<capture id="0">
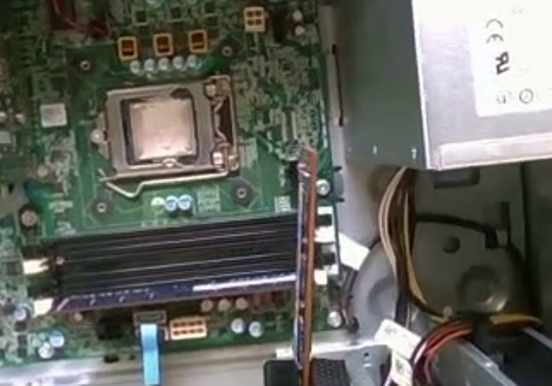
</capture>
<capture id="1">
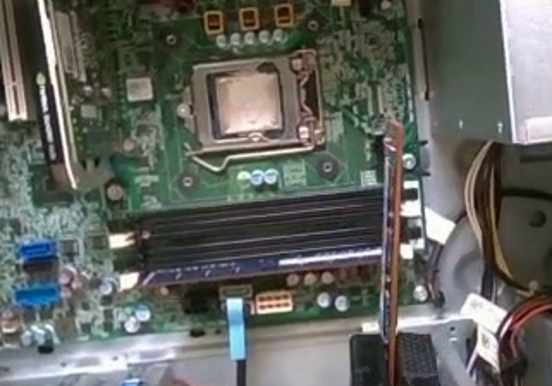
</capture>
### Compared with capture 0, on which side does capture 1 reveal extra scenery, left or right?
left

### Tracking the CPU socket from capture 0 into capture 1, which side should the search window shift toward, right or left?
right

